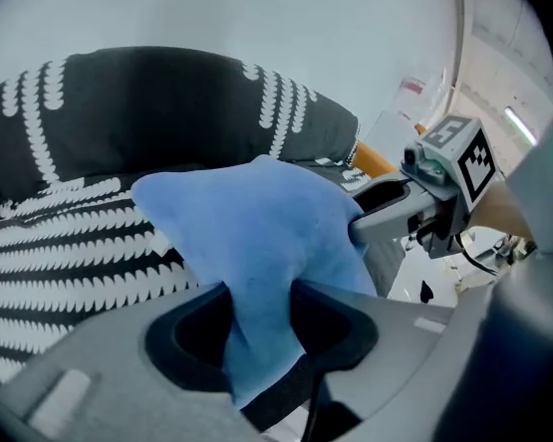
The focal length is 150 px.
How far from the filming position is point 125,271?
0.469 feet

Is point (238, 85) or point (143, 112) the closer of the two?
point (143, 112)

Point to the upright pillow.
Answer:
[159,107]

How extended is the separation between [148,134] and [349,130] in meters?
0.84

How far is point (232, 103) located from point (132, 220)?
13.63 inches

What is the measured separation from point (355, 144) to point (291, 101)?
568 mm

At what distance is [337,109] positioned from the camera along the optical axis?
54.5 centimetres

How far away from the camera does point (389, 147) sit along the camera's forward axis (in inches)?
36.93

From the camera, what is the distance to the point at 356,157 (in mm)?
820

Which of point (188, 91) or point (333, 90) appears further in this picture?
point (333, 90)

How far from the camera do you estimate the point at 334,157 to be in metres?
0.72

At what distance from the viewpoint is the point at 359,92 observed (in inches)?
23.79

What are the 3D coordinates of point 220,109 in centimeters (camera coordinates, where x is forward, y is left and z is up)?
(29.4, 13.1, 27.3)

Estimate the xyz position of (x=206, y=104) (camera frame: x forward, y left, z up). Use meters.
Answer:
(0.267, 0.156, 0.271)

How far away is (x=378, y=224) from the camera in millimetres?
134

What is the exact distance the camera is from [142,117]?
0.657ft

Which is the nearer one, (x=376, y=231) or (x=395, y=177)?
(x=376, y=231)

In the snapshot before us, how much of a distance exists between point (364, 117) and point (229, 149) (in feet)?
3.07
